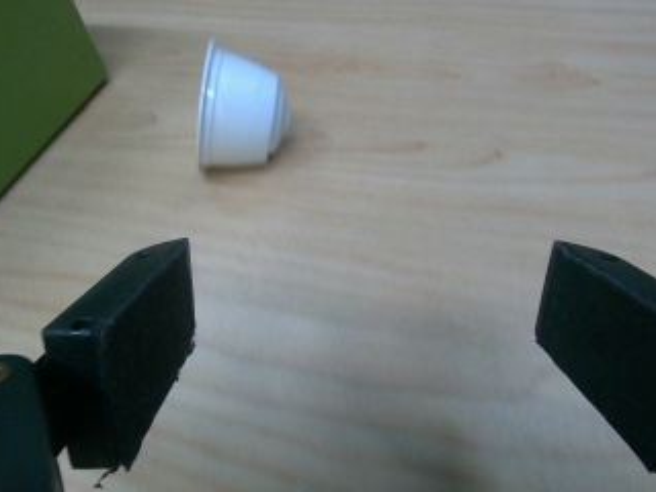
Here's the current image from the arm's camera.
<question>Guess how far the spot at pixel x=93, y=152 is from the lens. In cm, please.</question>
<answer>Around 21.2 centimetres.</answer>
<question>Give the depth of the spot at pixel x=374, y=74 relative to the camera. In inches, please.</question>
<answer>Around 9.3 inches.</answer>
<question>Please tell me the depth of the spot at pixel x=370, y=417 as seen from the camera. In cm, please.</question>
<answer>Around 13.0 centimetres.</answer>
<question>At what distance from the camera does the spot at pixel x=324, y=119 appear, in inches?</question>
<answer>Around 8.5 inches.</answer>
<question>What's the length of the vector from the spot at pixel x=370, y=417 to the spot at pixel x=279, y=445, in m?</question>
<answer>Around 0.027 metres.</answer>
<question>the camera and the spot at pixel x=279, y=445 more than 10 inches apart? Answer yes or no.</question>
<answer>No.</answer>
